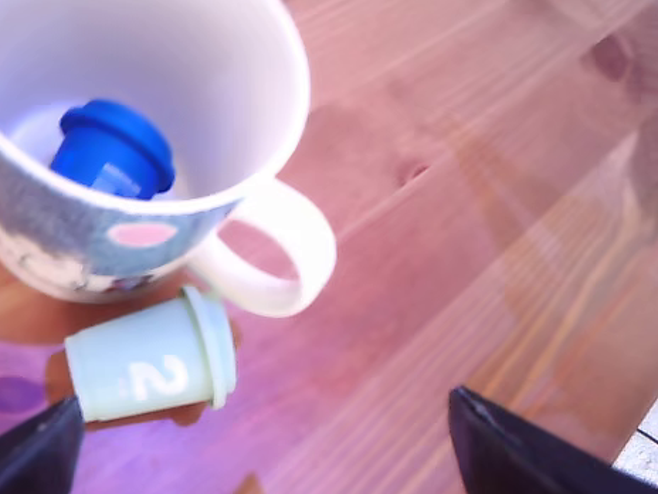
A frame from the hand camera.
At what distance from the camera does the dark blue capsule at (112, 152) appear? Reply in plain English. The distance between the lens and the dark blue capsule at (112, 152) is 6.9 inches.
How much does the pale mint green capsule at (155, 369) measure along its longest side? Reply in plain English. Along its longest axis, the pale mint green capsule at (155, 369) measures 1.7 inches.
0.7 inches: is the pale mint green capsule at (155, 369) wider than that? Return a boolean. True
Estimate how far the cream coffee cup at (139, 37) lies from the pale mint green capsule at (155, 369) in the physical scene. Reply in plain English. The pale mint green capsule at (155, 369) and the cream coffee cup sit about 3.8 inches from each other.
